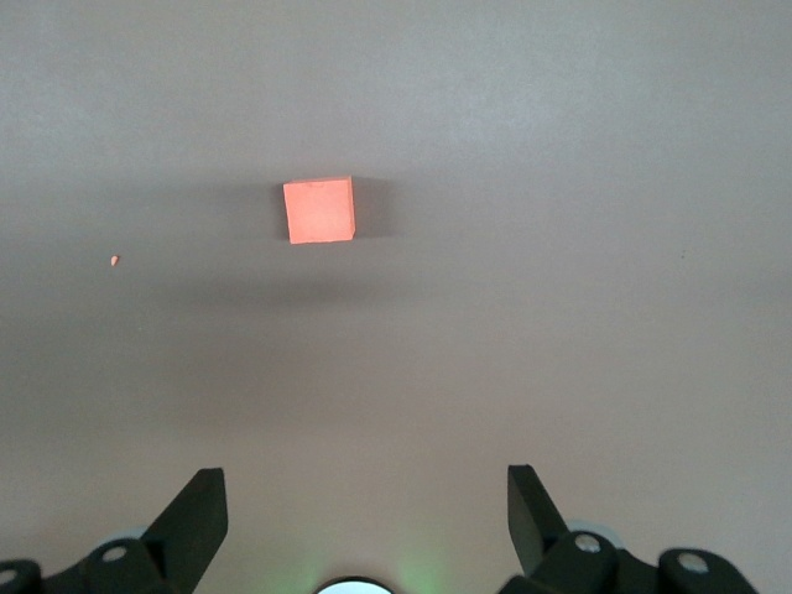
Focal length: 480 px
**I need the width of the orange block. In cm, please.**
6 cm.

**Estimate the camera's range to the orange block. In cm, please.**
47 cm.

